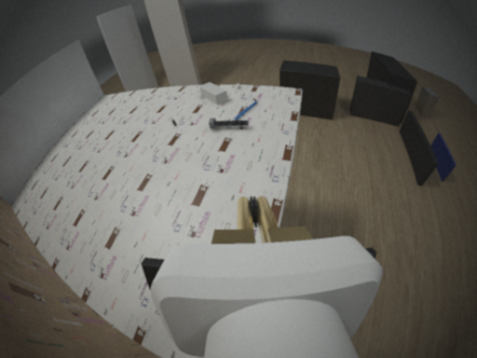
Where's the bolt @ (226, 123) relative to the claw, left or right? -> Left.
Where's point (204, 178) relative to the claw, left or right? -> Left.
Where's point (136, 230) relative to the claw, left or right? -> Left.
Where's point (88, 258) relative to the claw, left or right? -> Left.
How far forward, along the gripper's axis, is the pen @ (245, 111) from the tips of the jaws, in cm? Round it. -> That'd be 42 centimetres.
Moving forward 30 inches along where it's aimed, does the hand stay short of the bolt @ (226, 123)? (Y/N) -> N.
